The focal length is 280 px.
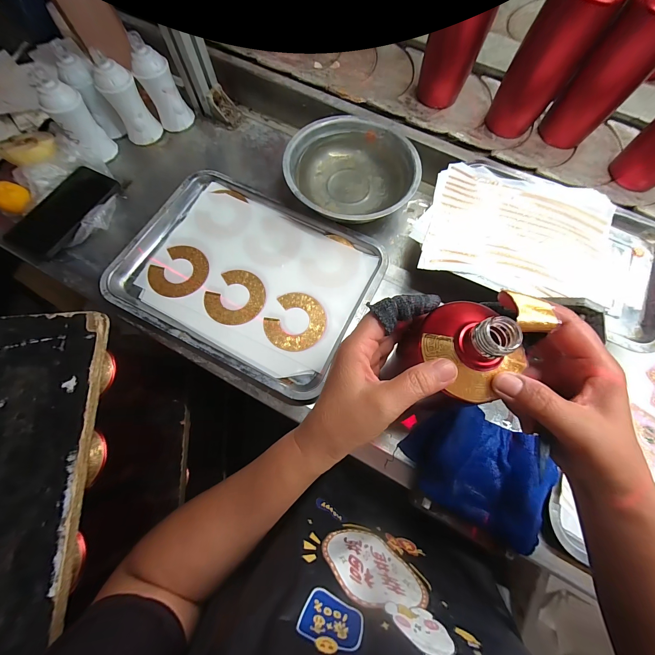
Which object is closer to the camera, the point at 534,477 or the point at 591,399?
the point at 591,399

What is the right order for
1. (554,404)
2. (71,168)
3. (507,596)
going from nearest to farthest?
1. (554,404)
2. (507,596)
3. (71,168)

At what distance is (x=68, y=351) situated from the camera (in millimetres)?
296

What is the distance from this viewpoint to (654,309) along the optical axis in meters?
0.344

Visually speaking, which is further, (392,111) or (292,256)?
(392,111)

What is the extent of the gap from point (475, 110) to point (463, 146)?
4.02 inches

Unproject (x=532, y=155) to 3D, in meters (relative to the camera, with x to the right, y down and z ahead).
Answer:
(0.338, -0.284, 0.464)

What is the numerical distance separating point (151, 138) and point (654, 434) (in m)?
0.870

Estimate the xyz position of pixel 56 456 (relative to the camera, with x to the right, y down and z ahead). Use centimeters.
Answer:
(-25.5, 12.1, 26.5)

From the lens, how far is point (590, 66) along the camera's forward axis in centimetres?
39.2

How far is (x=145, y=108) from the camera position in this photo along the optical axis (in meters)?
0.474

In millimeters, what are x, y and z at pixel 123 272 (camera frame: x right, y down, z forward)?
(-291, -78, 401)

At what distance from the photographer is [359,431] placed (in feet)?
0.631

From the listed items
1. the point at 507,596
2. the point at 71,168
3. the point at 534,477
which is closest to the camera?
the point at 534,477

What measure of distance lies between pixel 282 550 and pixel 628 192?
67.4 centimetres

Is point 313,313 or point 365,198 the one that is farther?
point 365,198

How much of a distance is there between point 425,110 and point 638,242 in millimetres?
383

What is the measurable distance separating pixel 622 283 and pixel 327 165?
45.3 centimetres

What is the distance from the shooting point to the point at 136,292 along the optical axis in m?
0.400

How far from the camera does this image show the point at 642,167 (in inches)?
17.05

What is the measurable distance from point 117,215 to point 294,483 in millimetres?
487

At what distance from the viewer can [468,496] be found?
30.2 centimetres

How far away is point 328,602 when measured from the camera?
0.184 m
